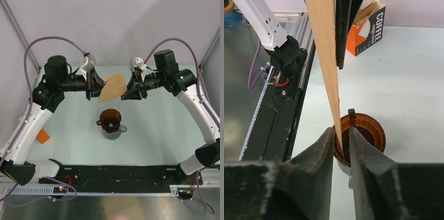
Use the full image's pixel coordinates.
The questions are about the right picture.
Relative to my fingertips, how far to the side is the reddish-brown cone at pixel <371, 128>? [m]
0.058 m to the right
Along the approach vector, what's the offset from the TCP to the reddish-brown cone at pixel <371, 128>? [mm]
117 mm
